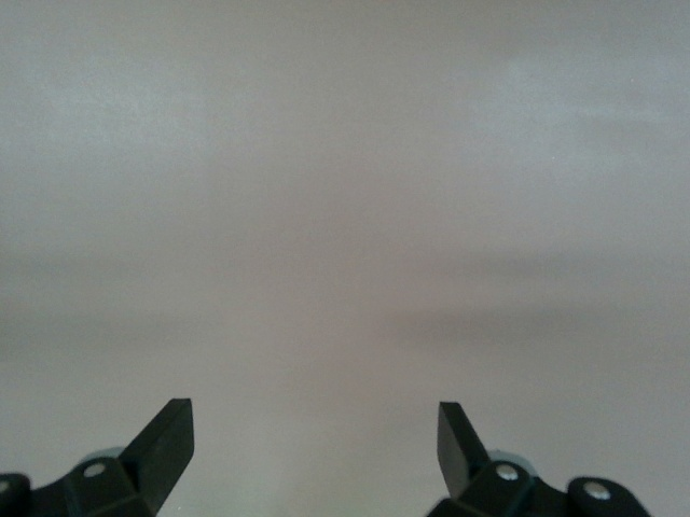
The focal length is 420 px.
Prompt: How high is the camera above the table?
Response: 51.4 centimetres

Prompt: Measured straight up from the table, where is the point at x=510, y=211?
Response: 0.0 centimetres

